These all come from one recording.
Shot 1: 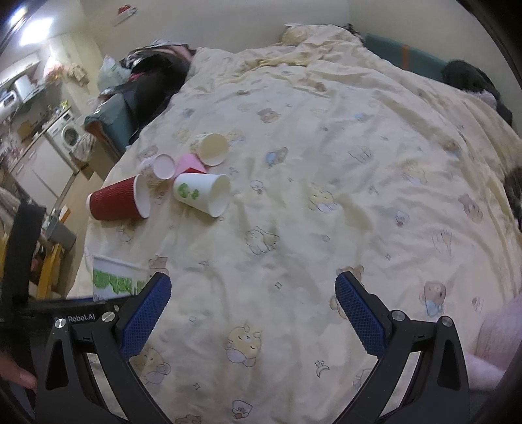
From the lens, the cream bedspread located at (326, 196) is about 12.4 inches away.
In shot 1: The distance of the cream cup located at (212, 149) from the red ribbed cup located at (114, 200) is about 8.8 inches.
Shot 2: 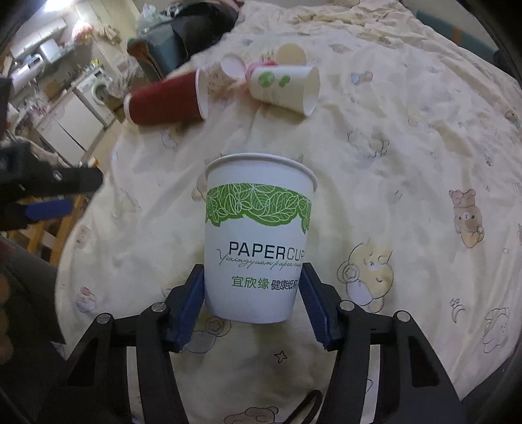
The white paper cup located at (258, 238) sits 3.6 inches from the camera.
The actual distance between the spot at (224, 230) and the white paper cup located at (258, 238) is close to 0.7 inches.
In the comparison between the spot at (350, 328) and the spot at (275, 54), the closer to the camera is the spot at (350, 328).
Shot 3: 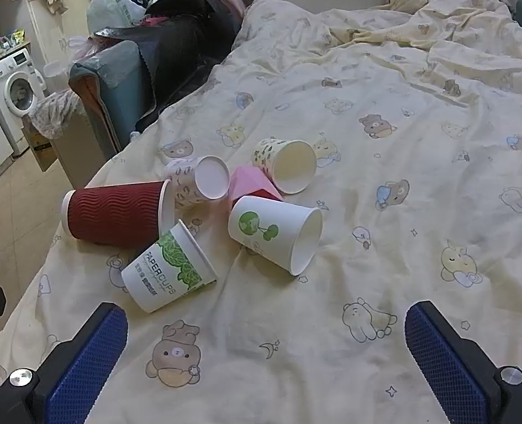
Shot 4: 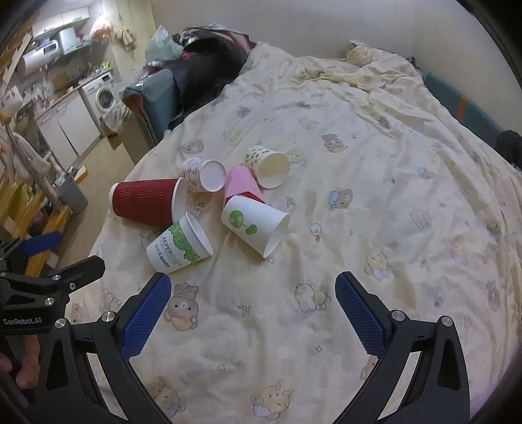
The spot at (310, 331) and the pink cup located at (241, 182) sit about 9.4 inches from each other.
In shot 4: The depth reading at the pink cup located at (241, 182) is 12.3 inches.
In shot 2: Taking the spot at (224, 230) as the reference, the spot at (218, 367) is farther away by 0.8 inches.
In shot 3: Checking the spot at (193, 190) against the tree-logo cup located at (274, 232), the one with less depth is the tree-logo cup located at (274, 232).
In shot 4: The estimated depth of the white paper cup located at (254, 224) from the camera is 10.3 inches.
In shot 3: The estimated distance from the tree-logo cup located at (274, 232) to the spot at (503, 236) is 10.3 inches.
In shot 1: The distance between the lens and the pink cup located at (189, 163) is 14.0 inches.
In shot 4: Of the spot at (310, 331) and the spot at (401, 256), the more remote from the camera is the spot at (401, 256).
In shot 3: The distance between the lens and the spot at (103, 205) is 13.9 inches.
